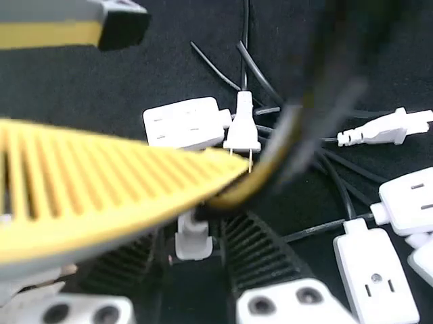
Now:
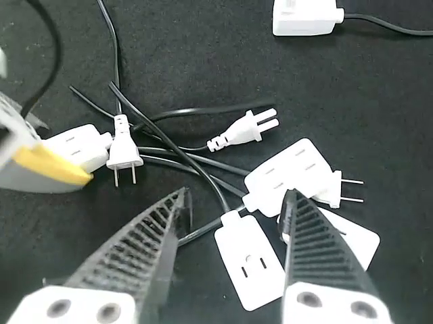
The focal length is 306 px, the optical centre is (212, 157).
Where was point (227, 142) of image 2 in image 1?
[362, 139]
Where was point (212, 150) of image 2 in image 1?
[340, 144]
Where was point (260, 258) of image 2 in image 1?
[388, 280]
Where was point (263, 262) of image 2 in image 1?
[391, 284]
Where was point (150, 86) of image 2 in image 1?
[278, 56]
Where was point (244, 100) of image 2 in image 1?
[386, 91]
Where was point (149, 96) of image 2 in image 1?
[276, 67]
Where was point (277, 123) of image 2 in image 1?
[427, 128]
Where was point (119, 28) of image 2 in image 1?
out of view
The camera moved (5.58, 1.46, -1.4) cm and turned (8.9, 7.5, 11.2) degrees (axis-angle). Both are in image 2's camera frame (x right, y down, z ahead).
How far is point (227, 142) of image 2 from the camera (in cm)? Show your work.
In image 1: (362, 139)
Lens distortion: small
Corrected for the turn = (362, 139) rotated by (-8.9, -7.5, -11.2) degrees = (313, 163)
Parallax in x = 313 - 227 = 86 px
Pixels from centre = 313 - 212 = 101 px
Depth = (focal length * move right - pixels from centre * move ahead) / parallax = (306 * 5.58 - 101 * (-1.4)) / 86 = (1707.48 - (-141.4)) / 86 = 1848.88 / 86 = 21.5 cm
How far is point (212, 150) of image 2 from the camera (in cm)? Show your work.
In image 1: (340, 144)
Lens distortion: small
Corrected for the turn = (340, 144) rotated by (-8.9, -7.5, -11.2) degrees = (295, 171)
Parallax in x = 295 - 212 = 83 px
Pixels from centre = 295 - 212 = 83 px
Depth = (focal length * move right - pixels from centre * move ahead) / parallax = (306 * 5.58 - 83 * (-1.4)) / 83 = (1707.48 - (-116.2)) / 83 = 1823.68 / 83 = 22.0 cm
